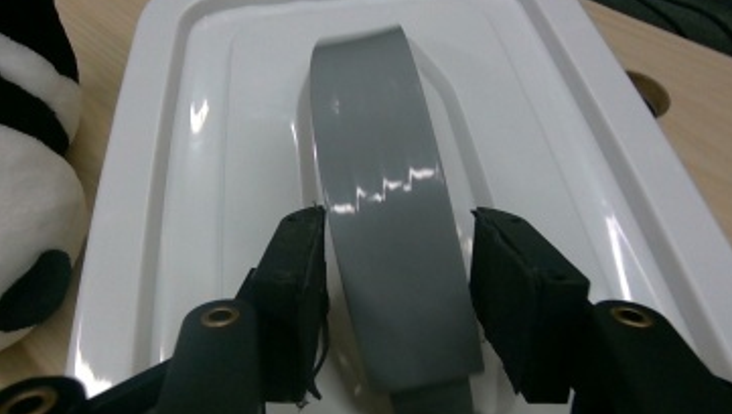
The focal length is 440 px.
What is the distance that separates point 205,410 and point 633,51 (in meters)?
0.41

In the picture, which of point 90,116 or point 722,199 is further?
point 90,116

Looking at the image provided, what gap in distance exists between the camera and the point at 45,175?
8.15 inches

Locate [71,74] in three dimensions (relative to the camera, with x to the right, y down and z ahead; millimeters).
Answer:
(-181, -82, 268)

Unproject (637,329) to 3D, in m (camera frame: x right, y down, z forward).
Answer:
(0.039, 0.018, 0.064)

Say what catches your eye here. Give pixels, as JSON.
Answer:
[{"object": "white lid", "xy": [157, 173]}]

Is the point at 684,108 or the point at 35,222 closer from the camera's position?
the point at 35,222

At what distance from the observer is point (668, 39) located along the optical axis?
14.21 inches

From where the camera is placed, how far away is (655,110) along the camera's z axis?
12.95 inches

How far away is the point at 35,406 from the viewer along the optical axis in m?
0.06

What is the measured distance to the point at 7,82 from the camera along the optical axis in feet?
0.73

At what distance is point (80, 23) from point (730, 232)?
0.51 metres

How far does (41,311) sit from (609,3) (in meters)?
1.66

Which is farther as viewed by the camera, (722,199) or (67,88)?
(722,199)

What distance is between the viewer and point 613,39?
0.36m

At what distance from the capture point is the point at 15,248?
0.617 ft

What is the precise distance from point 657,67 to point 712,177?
0.10 m

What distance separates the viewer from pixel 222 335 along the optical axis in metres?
0.06
